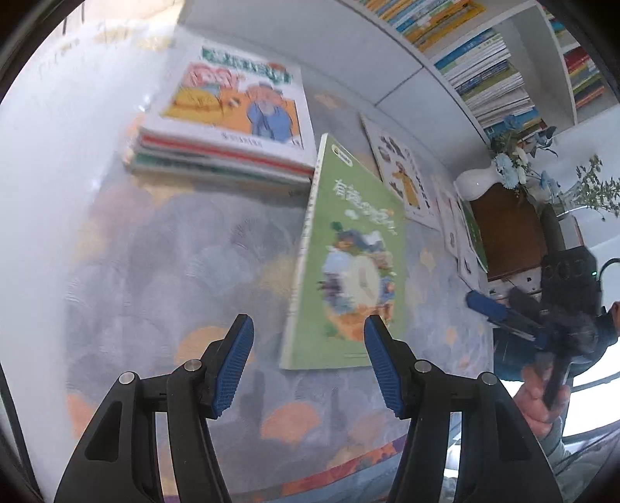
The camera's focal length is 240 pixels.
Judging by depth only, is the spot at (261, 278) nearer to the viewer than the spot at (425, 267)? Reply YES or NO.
YES
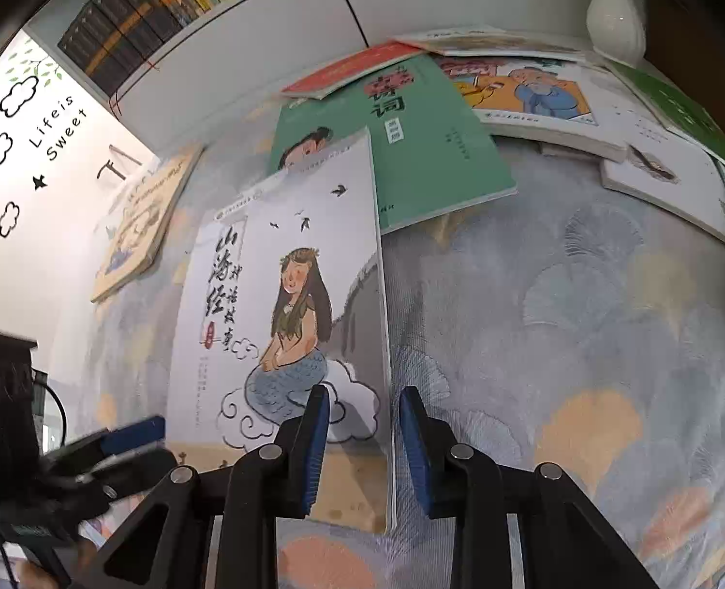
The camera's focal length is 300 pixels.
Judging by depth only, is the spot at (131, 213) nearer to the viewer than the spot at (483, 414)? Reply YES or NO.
NO
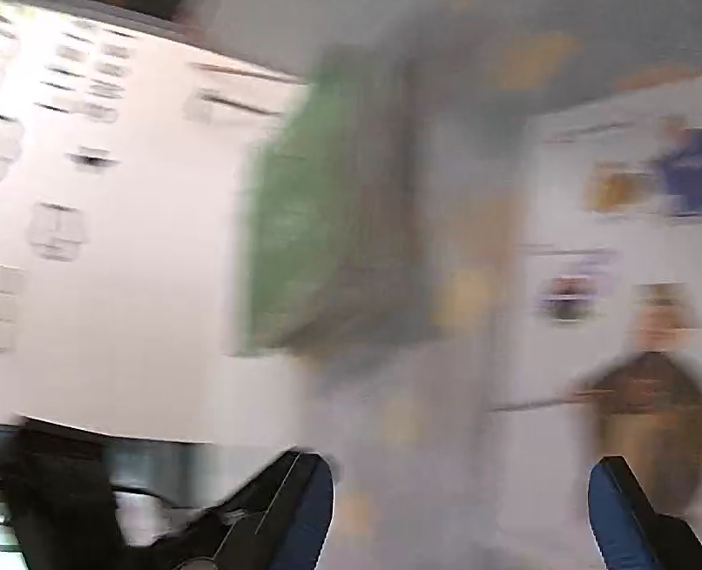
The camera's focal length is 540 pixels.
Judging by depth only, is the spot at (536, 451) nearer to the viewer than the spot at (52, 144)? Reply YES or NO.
YES
